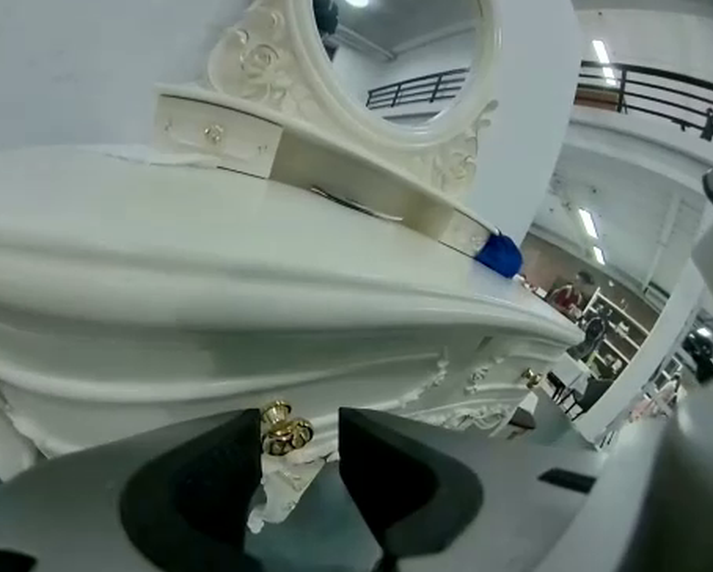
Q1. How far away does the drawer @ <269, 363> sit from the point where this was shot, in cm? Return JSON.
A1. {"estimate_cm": 9.3}

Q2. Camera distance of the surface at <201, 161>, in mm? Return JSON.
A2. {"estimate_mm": 205}

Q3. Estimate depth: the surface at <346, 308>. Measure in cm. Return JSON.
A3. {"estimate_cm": 7.8}

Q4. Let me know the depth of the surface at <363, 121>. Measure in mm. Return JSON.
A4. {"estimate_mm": 426}

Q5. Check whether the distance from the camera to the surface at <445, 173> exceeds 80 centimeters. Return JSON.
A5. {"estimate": false}

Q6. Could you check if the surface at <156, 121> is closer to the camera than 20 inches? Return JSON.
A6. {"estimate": true}

